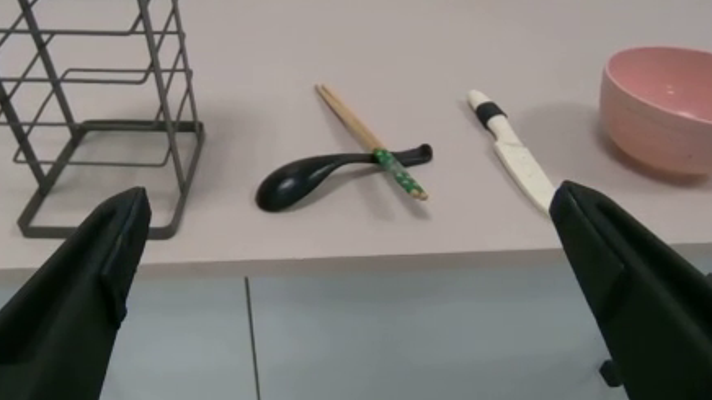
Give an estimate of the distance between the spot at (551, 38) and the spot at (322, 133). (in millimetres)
397

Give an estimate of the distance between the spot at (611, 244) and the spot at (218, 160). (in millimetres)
401

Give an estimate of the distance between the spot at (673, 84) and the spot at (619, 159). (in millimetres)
103

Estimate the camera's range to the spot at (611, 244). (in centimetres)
10.9

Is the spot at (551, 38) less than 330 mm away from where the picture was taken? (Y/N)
N

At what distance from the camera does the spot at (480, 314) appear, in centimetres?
46.3

